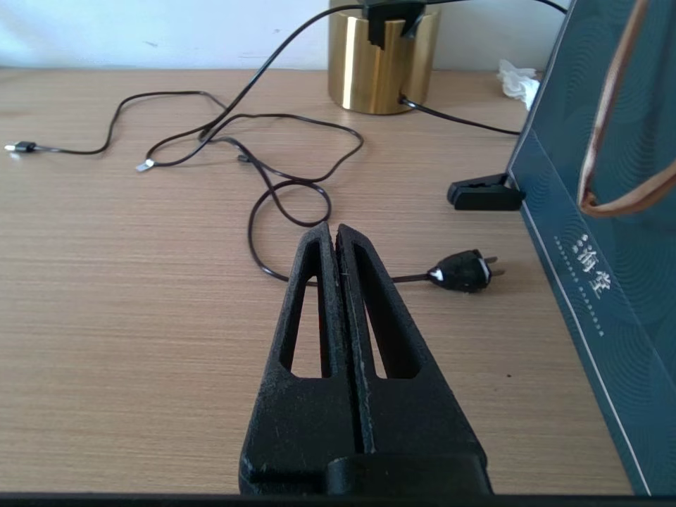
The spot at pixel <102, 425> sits 259 mm from the camera.
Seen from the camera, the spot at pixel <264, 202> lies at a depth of 404 mm.
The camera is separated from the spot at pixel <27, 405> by 264 mm.
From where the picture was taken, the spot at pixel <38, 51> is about 554 mm away.
